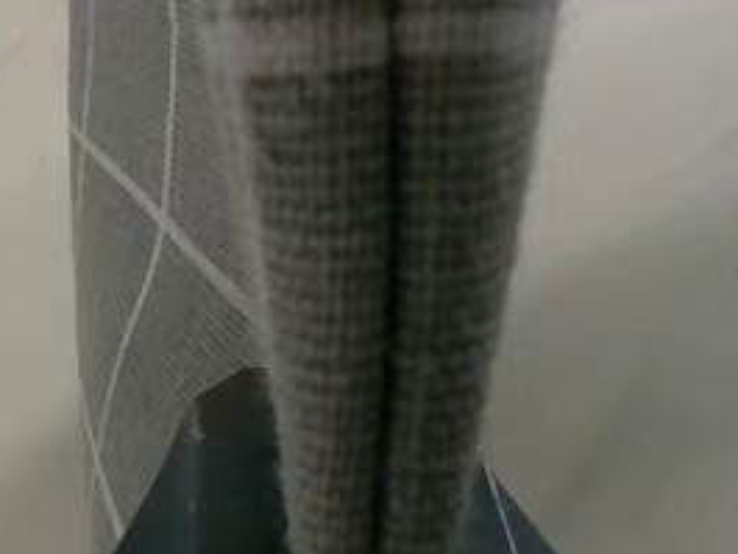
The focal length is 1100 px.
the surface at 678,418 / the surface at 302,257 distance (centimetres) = 16
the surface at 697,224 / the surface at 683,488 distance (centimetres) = 9
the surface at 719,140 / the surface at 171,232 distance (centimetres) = 21
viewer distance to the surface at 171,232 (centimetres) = 12
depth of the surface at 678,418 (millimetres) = 210
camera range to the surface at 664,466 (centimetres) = 20
